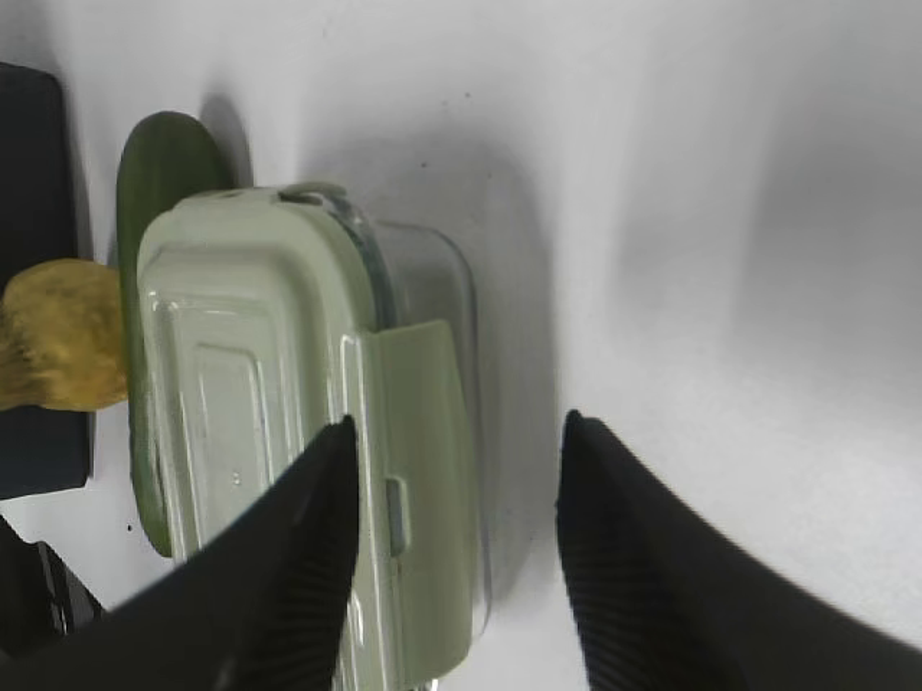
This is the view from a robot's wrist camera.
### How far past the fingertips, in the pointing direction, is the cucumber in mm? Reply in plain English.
149 mm along the approach axis.

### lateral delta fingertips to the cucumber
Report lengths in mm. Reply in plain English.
Looks like 94 mm left.

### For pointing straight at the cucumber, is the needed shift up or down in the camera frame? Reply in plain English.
Up, in the image.

